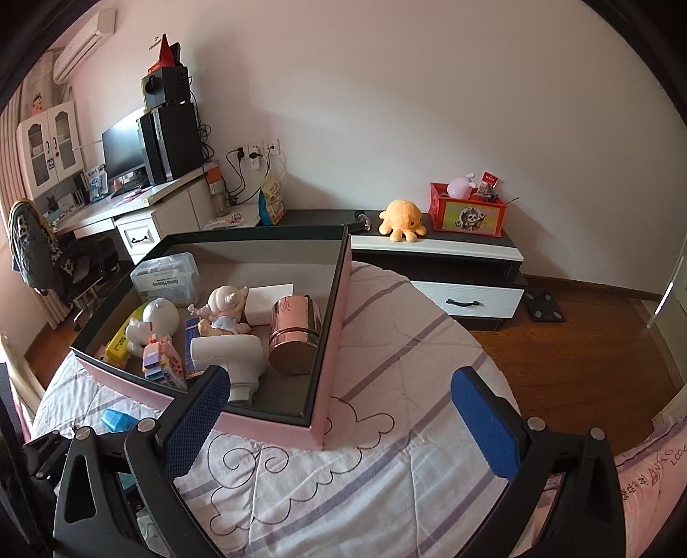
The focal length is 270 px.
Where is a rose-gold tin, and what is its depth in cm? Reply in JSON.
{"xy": [296, 322], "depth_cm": 20.1}
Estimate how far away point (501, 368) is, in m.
0.966
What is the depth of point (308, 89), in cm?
93.1
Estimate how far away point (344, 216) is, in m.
1.208
